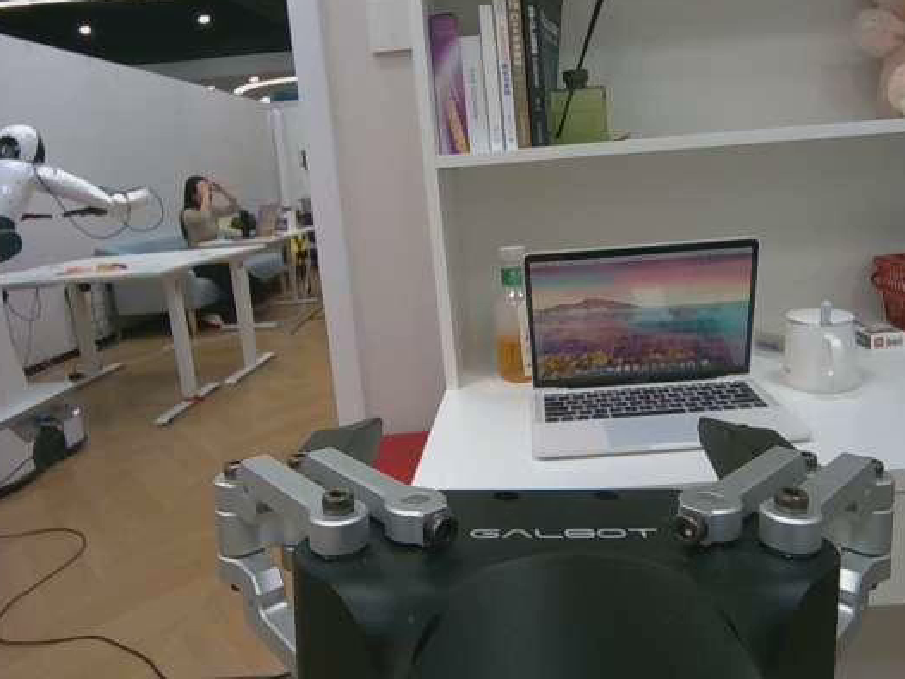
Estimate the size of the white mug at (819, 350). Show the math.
True span ≈ 11.4 cm
Edge pixels: (815, 307), (823, 393)
Span in pixels = √((823 − 815)² + (393 − 307)²) = 86 px
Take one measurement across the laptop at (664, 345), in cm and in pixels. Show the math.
True span ≈ 25.3 cm
Edge pixels: (657, 244), (672, 448)
Span in pixels = √((672 − 657)² + (448 − 244)²) = 205 px
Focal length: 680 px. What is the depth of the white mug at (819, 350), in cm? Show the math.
Distance from the camera = focal length × true span / span in pixels = 680 × 11.4 / 86 = 90.1 cm
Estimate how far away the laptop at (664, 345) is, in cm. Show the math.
Distance from the camera = focal length × true span / span in pixels = 680 × 25.3 / 205 = 83.9 cm
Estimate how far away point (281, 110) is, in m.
6.201
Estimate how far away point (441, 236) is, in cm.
96.1
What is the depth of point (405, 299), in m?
1.229
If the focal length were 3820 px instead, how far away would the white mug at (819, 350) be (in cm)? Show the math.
Distance from the camera = focal length × true span / span in pixels = 3820 × 11.4 / 86 = 506.4 cm
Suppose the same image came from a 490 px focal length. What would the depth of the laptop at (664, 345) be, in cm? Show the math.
Distance from the camera = focal length × true span / span in pixels = 490 × 25.3 / 205 = 60.5 cm
